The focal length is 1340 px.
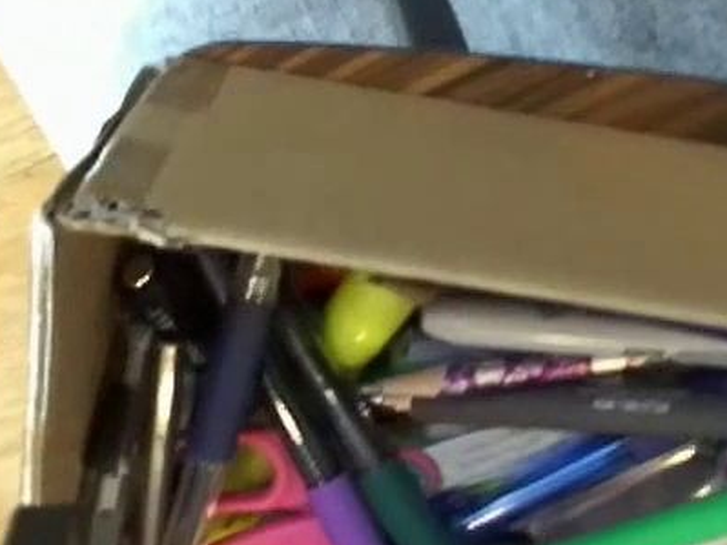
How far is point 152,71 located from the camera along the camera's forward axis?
0.314 meters

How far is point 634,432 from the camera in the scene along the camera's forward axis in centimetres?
29.2

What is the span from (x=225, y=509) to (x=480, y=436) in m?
0.061

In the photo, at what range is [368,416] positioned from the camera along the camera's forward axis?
30.6cm

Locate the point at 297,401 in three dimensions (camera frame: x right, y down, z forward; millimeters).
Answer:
(-15, 29, 302)

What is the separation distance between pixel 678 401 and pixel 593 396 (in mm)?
17

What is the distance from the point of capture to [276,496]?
30.9 cm

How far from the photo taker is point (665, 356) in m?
0.286

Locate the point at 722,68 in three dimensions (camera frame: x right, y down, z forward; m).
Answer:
(0.206, -0.117, 0.834)

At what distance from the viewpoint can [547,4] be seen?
825mm

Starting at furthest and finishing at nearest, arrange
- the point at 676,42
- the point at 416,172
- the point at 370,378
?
1. the point at 676,42
2. the point at 370,378
3. the point at 416,172

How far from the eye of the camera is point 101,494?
0.298 metres

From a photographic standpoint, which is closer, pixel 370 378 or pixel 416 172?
pixel 416 172

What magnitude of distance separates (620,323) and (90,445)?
119mm

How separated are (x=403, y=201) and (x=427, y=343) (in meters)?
0.047

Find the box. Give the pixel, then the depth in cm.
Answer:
(687,221), 28.0 cm

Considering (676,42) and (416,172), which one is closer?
(416,172)

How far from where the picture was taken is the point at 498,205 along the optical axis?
0.883 feet
